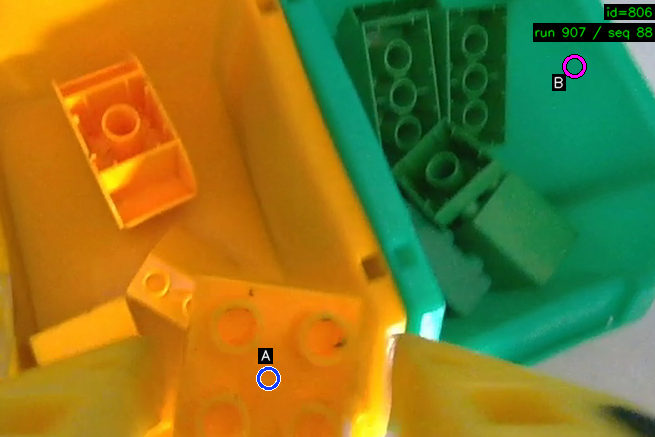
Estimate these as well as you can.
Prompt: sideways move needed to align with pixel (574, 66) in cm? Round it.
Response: right 12 centimetres

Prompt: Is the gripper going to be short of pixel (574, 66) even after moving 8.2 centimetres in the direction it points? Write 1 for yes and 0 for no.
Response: 1

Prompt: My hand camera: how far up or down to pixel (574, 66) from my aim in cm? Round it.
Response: up 3 centimetres

